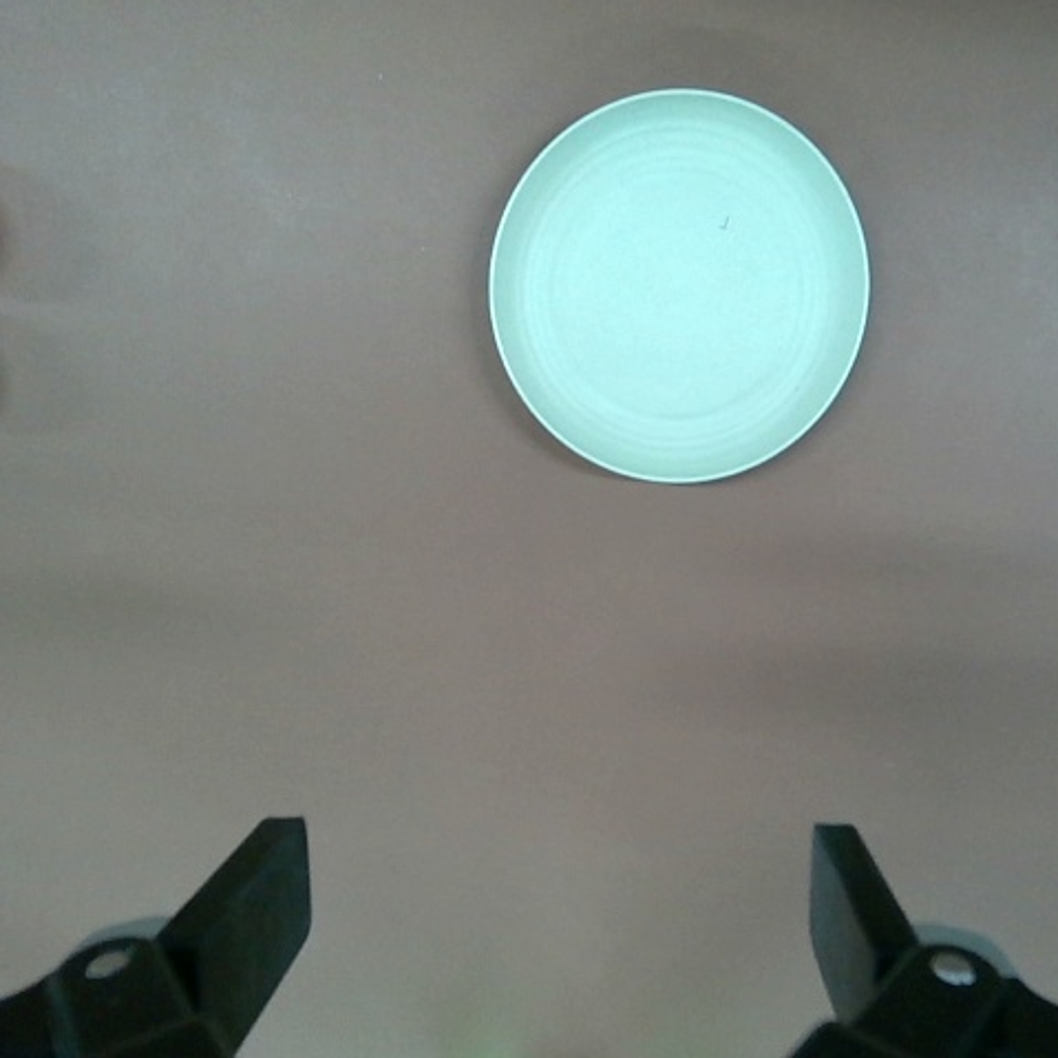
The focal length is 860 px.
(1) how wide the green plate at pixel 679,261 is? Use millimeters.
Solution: Best guess: 225 mm.
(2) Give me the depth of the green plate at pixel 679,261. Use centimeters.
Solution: It's about 52.0 cm away.
